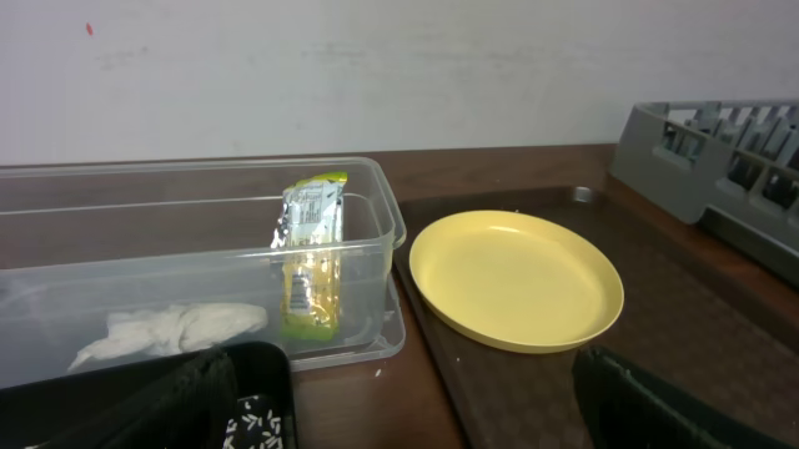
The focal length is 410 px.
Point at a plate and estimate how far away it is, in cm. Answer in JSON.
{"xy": [519, 284], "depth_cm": 36.5}
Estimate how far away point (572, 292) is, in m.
0.359
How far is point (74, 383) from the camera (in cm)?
22.6
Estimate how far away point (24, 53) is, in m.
0.465
